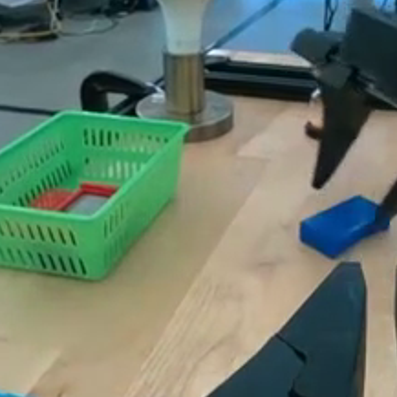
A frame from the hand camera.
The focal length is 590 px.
Prompt: How far off is the green basket at [61, 192] from whoever took this picture? Write numbers in words.
Response: forty-eight centimetres

Prompt: Pixel [143, 59]: less than 160 centimetres from camera? Return a boolean.
Response: false

Prompt: Tell me how far it is between the green basket at [61, 192] and pixel [99, 357]. Write numbers in words.
Response: seventeen centimetres

Prompt: Pixel [143, 59] from pixel [170, 152], distance? Write numbers in words.
Response: three hundred twenty-five centimetres

